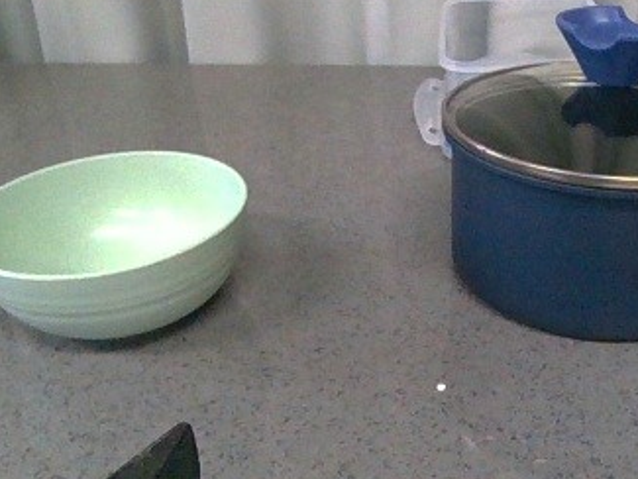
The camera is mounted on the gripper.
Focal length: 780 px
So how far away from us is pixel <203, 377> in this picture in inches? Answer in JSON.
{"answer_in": 14.6}

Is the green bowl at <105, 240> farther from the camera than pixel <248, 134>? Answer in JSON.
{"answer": false}

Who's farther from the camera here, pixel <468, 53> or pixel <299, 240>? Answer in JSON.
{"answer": "pixel <468, 53>"}

